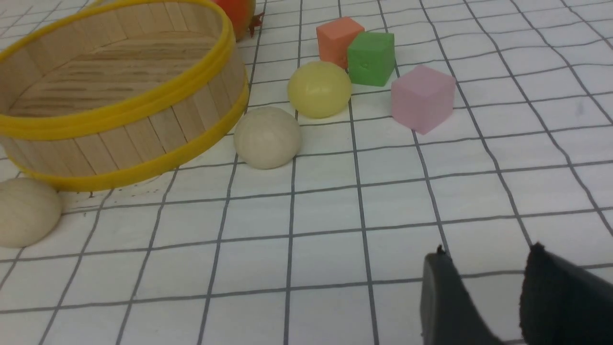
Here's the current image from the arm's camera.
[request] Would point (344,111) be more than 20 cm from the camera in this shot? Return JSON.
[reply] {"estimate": true}
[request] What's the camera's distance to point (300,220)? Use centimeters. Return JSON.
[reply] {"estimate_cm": 29.1}
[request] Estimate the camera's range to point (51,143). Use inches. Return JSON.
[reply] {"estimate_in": 12.4}
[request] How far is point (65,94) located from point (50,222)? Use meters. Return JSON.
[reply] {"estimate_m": 0.147}
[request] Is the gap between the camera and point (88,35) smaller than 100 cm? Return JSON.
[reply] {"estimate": true}
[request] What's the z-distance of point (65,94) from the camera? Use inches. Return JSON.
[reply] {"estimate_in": 16.0}
